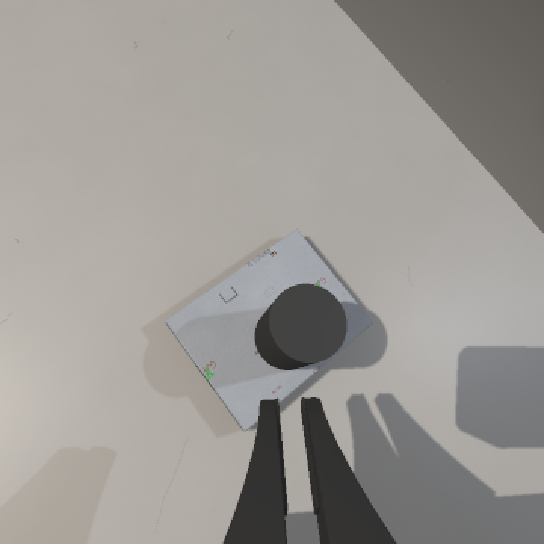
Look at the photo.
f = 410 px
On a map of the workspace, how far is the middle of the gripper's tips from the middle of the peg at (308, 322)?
About 1.2 inches

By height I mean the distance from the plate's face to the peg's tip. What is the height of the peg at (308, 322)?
About 1.4 inches

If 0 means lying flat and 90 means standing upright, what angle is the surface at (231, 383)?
About 0°

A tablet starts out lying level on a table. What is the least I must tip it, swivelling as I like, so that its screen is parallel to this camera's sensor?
About 20°

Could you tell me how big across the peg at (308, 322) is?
About 1.1 inches

